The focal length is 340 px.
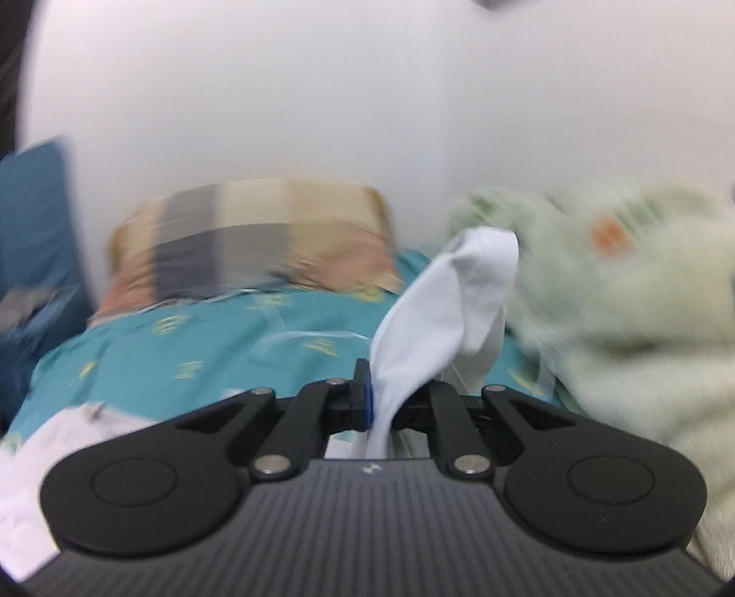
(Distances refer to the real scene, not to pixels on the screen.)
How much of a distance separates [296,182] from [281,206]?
0.331ft

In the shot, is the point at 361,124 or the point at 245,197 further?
the point at 361,124

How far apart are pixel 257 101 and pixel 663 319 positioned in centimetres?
111.6

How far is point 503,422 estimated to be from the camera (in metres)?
0.072

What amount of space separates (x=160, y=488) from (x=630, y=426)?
0.277 m

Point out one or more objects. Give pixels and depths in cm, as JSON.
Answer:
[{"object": "pale green fleece blanket", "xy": [620, 330], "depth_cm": 22.8}]

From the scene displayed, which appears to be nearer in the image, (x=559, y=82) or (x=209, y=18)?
(x=559, y=82)

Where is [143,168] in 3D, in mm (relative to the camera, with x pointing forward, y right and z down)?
(859, -729, -370)

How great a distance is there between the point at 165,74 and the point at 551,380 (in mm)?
1260

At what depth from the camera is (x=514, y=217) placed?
1.695 feet

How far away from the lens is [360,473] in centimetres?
5.5

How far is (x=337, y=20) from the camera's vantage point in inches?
36.01

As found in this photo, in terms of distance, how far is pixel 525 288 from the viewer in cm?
40.5

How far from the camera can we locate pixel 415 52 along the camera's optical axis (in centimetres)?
102.7

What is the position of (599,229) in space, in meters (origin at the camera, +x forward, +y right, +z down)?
(0.286, 0.226, -0.056)

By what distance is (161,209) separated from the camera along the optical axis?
0.761 metres

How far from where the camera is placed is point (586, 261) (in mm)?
284

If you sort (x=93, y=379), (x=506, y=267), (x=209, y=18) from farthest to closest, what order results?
(x=209, y=18)
(x=93, y=379)
(x=506, y=267)
